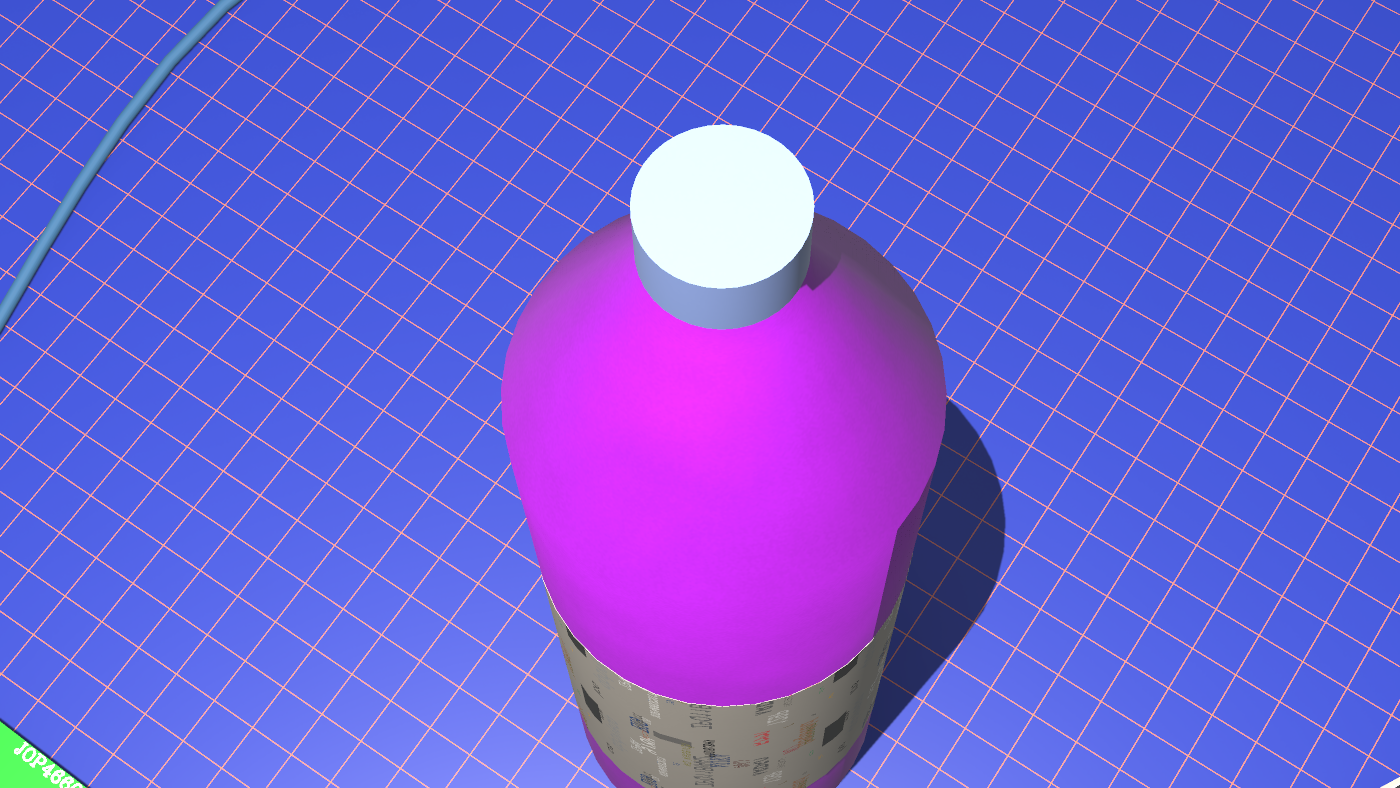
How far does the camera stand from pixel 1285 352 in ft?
2.18

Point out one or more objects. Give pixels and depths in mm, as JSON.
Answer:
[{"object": "bottle", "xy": [724, 469], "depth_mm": 372}]

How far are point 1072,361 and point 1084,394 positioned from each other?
1.2 centimetres

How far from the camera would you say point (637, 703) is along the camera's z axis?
1.588 ft

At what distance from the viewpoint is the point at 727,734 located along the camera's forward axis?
19.32 inches

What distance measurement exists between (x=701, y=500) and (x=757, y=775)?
17.7cm

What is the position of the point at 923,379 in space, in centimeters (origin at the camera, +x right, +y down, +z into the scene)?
(4.3, -0.3, 40.1)

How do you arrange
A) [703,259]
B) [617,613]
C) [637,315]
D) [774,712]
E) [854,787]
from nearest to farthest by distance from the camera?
[703,259] → [637,315] → [617,613] → [774,712] → [854,787]

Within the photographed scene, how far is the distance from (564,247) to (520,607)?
0.404 ft

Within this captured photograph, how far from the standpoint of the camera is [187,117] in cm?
70.4

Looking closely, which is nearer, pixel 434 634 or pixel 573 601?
pixel 573 601

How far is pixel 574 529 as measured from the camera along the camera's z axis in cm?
39.6

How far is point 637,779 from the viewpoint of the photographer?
571mm

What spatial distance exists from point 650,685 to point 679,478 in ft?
0.33

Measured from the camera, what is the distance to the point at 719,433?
0.37 metres

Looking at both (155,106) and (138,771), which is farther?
(155,106)

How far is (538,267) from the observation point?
0.68 metres

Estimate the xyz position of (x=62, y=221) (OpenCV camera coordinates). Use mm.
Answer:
(-210, -57, 686)
